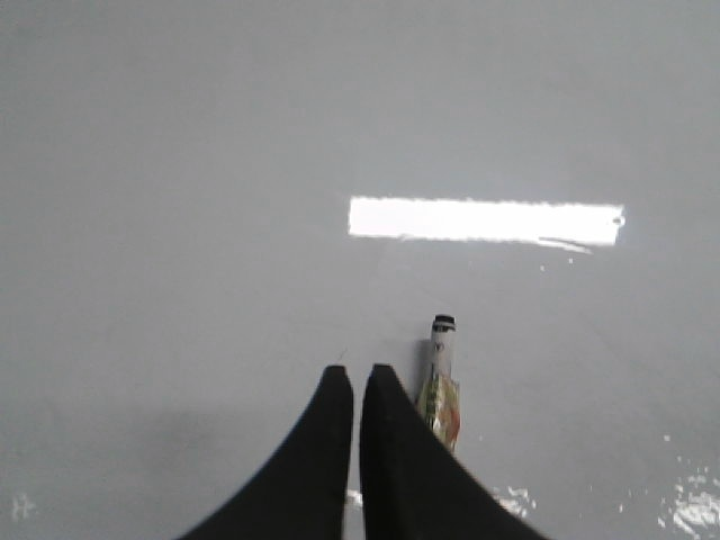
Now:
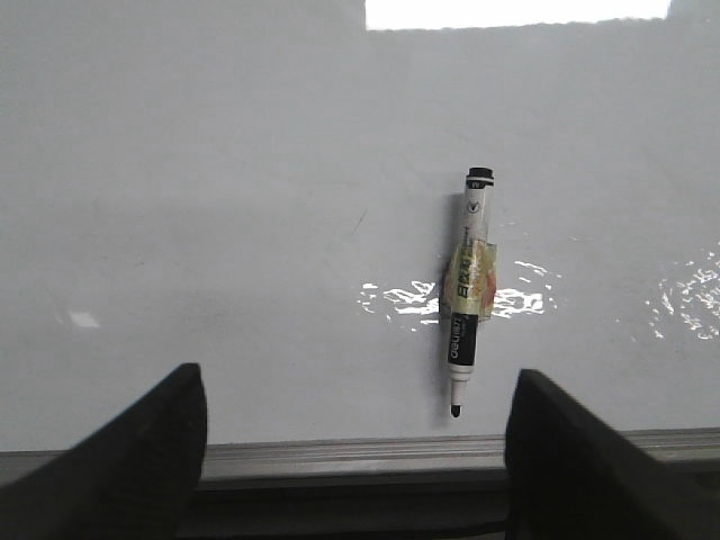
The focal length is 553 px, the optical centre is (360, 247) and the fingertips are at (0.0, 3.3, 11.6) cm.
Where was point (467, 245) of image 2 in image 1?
[433, 380]
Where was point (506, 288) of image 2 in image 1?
[469, 425]
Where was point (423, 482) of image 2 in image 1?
out of view
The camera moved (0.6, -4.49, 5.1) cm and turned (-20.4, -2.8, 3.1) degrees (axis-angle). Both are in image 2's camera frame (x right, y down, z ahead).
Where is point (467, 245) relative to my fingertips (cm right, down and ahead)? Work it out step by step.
Match in image 1: (433, 380)
Lens distortion: small
Without the rotation = (433, 380) rotated by (20.4, 2.8, -3.1) degrees = (461, 176)
Parallax in y = 176 - 245 = -69 px
Pixels from centre = 176 - 247 = -71 px
Depth = (focal length · move down - pixels from centre · move ahead) / parallax = (553 · (-4.49) - (-71) · 5.1) / (-69) = (-2482.97 - (-362.1)) / (-69) = -2120.87 / (-69) = 30.7 cm
Right of the camera = (x - centre x) · depth / focal length = (467 - 360) · 30.7 / 553 = 5.9 cm
Down from the camera = (y - centre y) · depth / focal length = (245 - 247) · 30.7 / 553 = -0.1 cm
From the fingertips = (right, down, depth) - fingertips = (5.9, -0.1, 30.7) - (0.0, 3.3, 11.6) = (5.9, -3.4, 19.1) cm
Between the fingers? no
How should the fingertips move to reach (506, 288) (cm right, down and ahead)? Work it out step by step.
Match in image 1: (469, 425)
Lens distortion: small
Without the rotation = (469, 425) rotated by (20.4, 2.8, -3.1) degrees = (496, 217)
Parallax in y = 217 - 288 = -71 px
Pixels from centre = 217 - 247 = -30 px
Depth = (focal length · move down - pixels from centre · move ahead) / parallax = (553 · (-4.49) - (-30) · 5.1) / (-71) = (-2482.97 - (-153)) / (-71) = -2329.97 / (-71) = 32.8 cm
Right of the camera = (x - centre x) · depth / focal length = (506 - 360) · 32.8 / 553 = 8.7 cm
Down from the camera = (y - centre y) · depth / focal length = (288 - 247) · 32.8 / 553 = 2.4 cm
From the fingertips = (right, down, depth) - fingertips = (8.7, 2.4, 32.8) - (0.0, 3.3, 11.6) = (8.7, -0.9, 21.2) cm
Between the fingers? no
